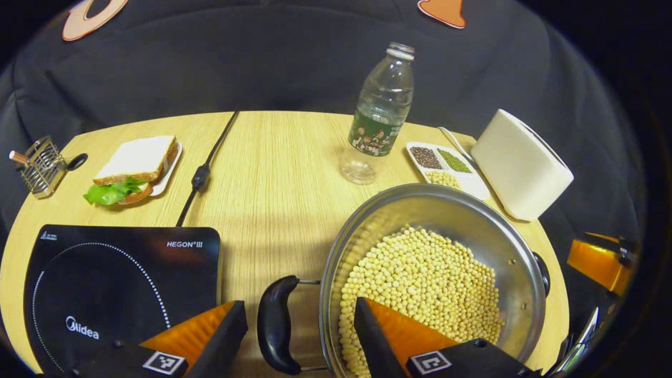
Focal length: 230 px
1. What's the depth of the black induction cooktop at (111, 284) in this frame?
The camera is separated from the black induction cooktop at (111, 284) by 11 cm.
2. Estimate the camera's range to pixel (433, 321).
The photo places pixel (433, 321) at a depth of 19 cm.
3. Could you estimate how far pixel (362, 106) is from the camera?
Pixel (362, 106) has a depth from the camera of 28 cm.
